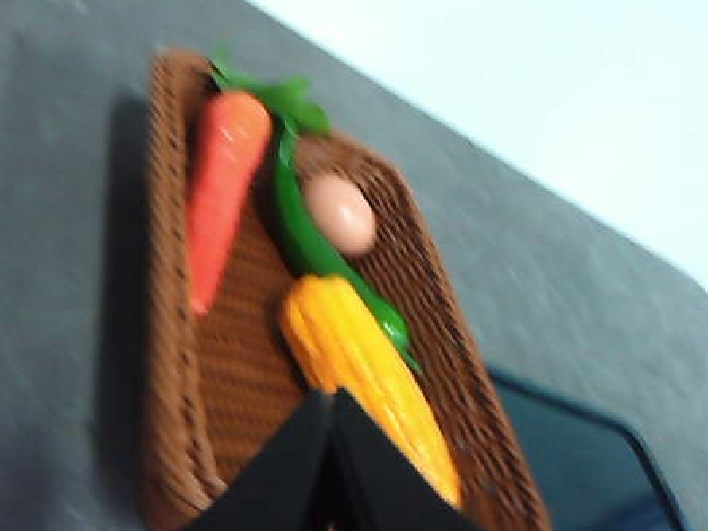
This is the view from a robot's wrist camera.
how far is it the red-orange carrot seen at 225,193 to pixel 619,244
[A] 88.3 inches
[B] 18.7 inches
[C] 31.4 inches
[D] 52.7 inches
C
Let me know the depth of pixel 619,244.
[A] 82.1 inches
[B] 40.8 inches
B
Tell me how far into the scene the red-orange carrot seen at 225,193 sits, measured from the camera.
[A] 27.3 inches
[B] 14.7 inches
B
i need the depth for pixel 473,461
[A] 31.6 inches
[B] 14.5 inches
B
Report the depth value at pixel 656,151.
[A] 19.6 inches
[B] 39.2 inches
B
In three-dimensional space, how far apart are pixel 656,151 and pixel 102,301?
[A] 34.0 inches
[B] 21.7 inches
A
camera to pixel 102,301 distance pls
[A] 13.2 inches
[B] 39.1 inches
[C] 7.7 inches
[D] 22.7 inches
A
